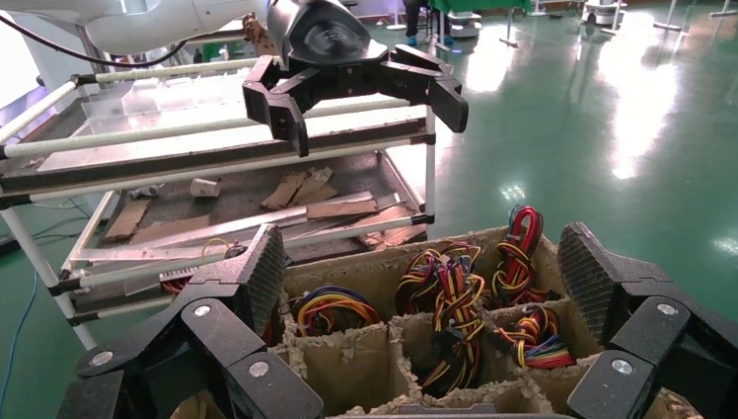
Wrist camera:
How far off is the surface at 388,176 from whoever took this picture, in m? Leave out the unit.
1.730
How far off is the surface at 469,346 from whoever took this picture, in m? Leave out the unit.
0.403
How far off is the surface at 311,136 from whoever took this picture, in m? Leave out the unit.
1.134
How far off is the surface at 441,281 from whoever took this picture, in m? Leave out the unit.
0.414
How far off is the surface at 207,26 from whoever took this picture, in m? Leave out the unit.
0.559
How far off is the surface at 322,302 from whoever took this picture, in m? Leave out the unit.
0.421
